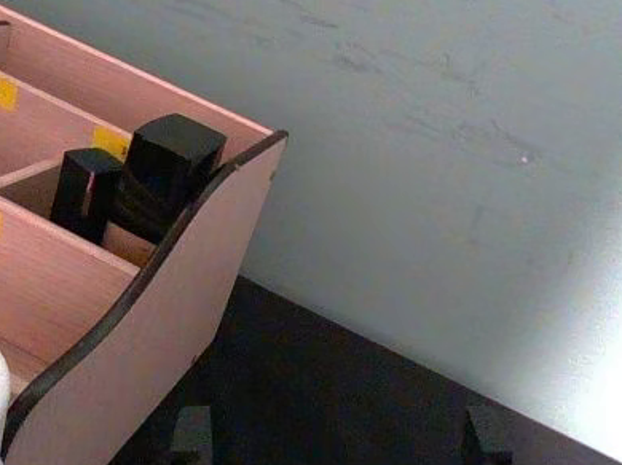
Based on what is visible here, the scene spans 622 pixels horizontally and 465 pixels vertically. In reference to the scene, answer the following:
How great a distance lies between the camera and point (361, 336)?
1.423 feet

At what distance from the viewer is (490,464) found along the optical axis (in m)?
0.144

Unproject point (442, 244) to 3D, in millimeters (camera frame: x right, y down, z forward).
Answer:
(87, 8, 414)

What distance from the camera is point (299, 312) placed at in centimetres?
43.3

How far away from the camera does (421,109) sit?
15.21 inches

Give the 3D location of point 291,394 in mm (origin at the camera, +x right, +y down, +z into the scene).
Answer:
(-11, 92, 358)

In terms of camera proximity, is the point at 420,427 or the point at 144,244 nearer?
the point at 144,244

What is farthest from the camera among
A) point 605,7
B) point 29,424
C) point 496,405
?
point 496,405

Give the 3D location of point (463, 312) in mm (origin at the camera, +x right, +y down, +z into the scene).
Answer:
(104, 55, 428)

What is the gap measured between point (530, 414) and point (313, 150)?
9.43 inches

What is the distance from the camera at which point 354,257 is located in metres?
0.435

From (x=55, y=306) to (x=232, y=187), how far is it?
8.4 cm

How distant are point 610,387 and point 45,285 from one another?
36.0 cm

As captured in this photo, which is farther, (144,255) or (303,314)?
(303,314)

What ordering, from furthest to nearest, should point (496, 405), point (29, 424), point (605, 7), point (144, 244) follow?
point (496, 405) → point (605, 7) → point (144, 244) → point (29, 424)

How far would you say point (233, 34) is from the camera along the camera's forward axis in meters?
0.402

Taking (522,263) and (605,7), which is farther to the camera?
(522,263)

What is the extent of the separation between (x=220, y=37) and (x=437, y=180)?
168mm

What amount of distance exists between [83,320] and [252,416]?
125 millimetres

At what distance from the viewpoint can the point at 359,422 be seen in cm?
35.6

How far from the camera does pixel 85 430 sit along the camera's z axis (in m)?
0.229

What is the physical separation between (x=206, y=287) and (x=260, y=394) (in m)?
0.081

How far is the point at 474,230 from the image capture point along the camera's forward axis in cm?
40.5
